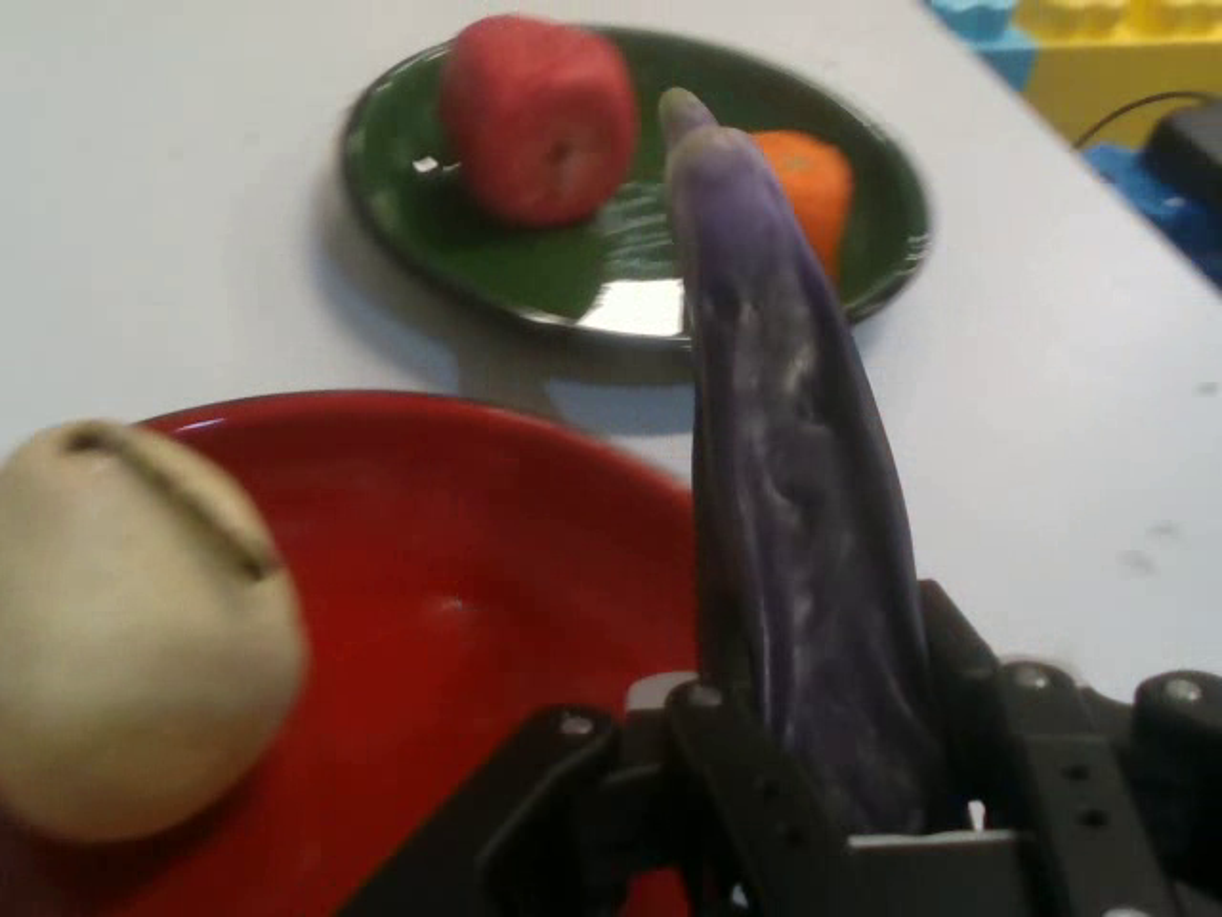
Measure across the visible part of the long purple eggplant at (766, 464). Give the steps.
Real span ≈ 3.0 cm
Opposite edges: (694, 475), (889, 447)
Apparent span = √((889 − 694)² + (475 − 447)²) = 197 px
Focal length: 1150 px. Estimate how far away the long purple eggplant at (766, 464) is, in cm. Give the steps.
Distance from the camera = focal length × real span / apparent span = 1150 × 3.0 / 197 = 17.5 cm
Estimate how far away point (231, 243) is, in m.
0.414
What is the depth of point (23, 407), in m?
0.344
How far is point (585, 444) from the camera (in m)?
0.314
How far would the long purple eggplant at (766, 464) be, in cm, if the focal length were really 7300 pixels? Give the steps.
Distance from the camera = focal length × real span / apparent span = 7300 × 3.0 / 197 = 111.2 cm
